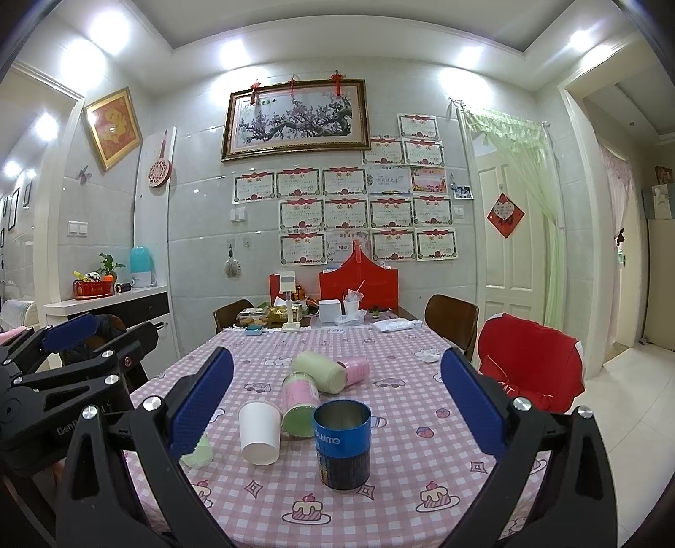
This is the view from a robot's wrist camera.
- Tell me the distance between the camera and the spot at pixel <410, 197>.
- 1.52 meters.
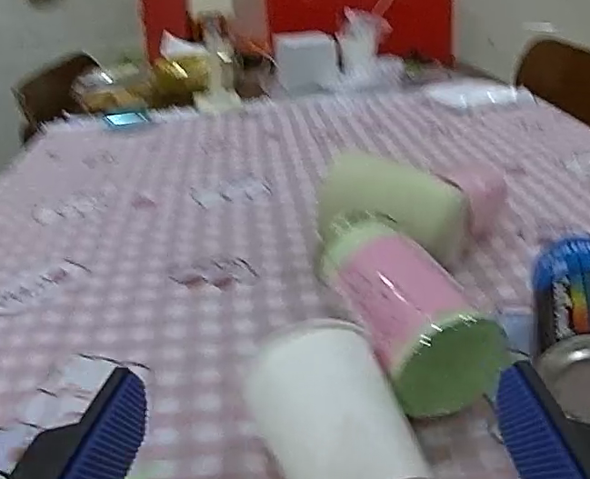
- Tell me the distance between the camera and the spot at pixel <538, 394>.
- 0.10 meters.
